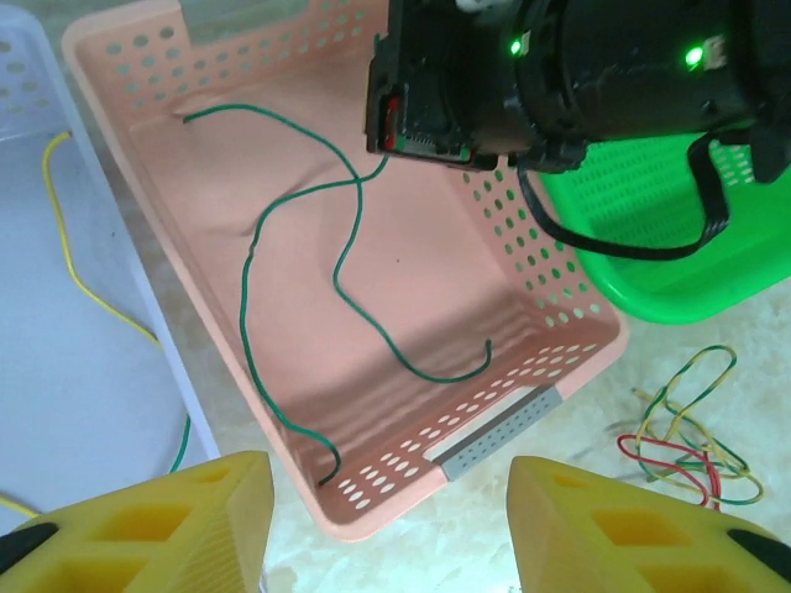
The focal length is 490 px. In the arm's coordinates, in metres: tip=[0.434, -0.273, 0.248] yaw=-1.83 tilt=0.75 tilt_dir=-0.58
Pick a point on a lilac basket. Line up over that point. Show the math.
Lilac basket: at (87, 408)
Spot straight below the gripper: (290, 442)
Error right in the picture ≈ -0.117 m
Error up in the picture ≈ 0.019 m
Picture right, in the arm's axes = (cos(yaw), sin(yaw)) = (cos(-1.83), sin(-1.83)) = (-0.256, -0.967)
Picture up, in the arm's axes = (-sin(yaw), cos(yaw)) = (0.967, -0.256)
Move = error right × picture right + error up × picture up = -0.117 × (-0.256, -0.967) + 0.019 × (0.967, -0.256) = (0.048, 0.108) m
Target = tip + move = (0.434, -0.273) + (0.048, 0.108) = (0.482, -0.165) m
Length of the move = √(0.048² + 0.108²) = 0.118 m
Lined up before moving (within 0.02 m)? 0.118 ≥ 0.02, so no
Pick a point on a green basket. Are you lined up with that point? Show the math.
Green basket: at (668, 235)
Spot straight below the gripper: (290, 442)
Error right in the picture ≈ 0.305 m
Error up in the picture ≈ 0.167 m
Picture right, in the arm's axes = (cos(yaw), sin(yaw)) = (cos(-1.83), sin(-1.83)) = (-0.256, -0.967)
Picture up, in the arm's axes = (-sin(yaw), cos(yaw)) = (0.967, -0.256)
Move = error right × picture right + error up × picture up = 0.305 × (-0.256, -0.967) + 0.167 × (0.967, -0.256) = (0.083, -0.338) m
Target = tip + move = (0.434, -0.273) + (0.083, -0.338) = (0.517, -0.611) m
Length of the move = √(0.083² + (-0.338)²) = 0.348 m
Lined up (within 0.02 m)? 0.348 ≥ 0.02, so no
